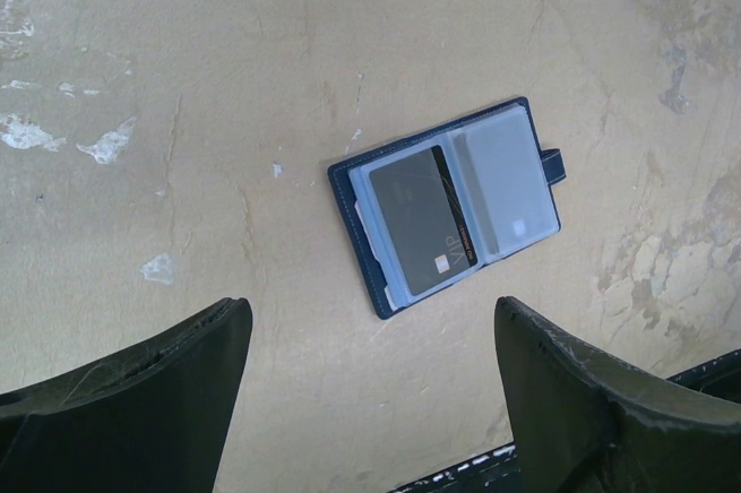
Actual length of the pale grey card near (503, 182), please. (in inches) Round it. Leave out the unit. 4
Measure the straight-line distance from the pale grey card near (503, 182) to the dark card near (419, 223). (in inches) Round it. Leave out the unit. 3
